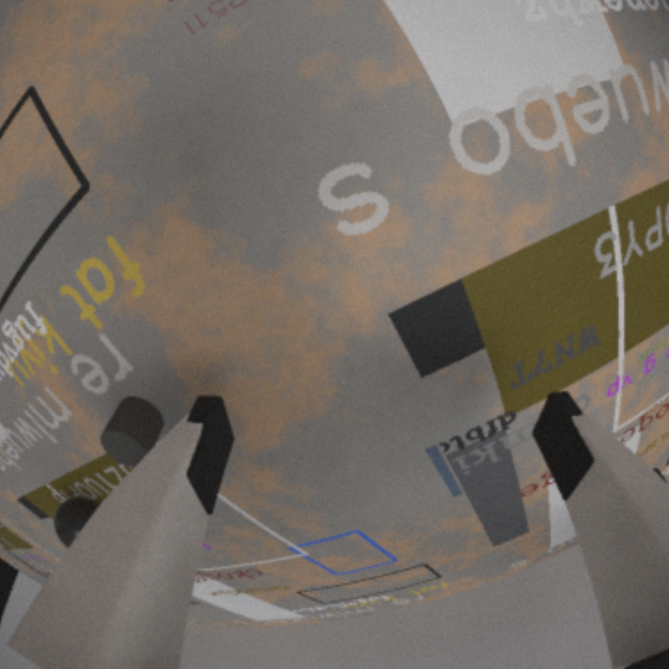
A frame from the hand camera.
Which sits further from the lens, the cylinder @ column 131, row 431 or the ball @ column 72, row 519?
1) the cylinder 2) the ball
2) the ball

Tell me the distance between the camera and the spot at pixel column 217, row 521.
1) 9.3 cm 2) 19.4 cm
2) 19.4 cm

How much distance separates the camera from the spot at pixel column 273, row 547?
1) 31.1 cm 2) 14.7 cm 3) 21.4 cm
3) 21.4 cm

